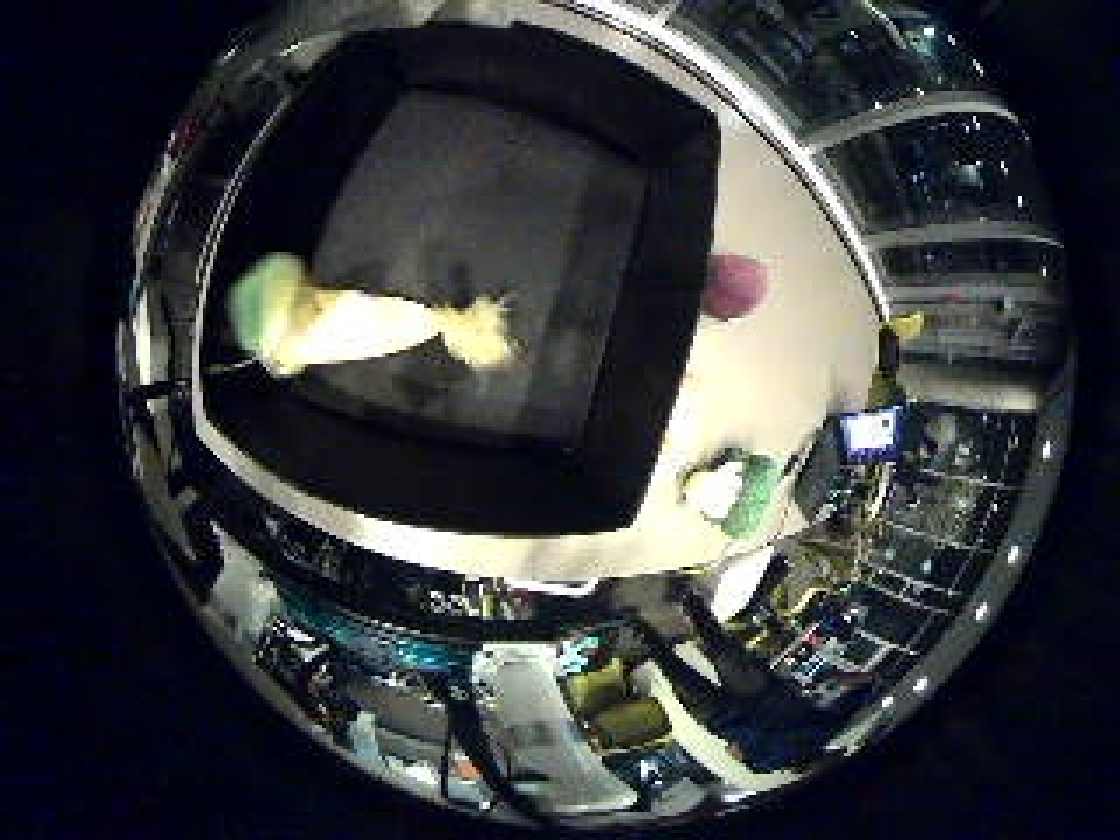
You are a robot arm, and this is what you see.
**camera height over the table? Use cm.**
28.5 cm

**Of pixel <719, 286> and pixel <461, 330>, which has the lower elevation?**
Pixel <461, 330>

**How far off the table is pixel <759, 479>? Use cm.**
7.7 cm

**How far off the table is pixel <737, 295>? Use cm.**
7.6 cm

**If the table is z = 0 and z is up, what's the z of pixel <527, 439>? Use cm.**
0.0 cm

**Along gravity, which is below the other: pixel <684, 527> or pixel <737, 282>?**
Pixel <684, 527>

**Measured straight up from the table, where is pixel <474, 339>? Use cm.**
2.5 cm

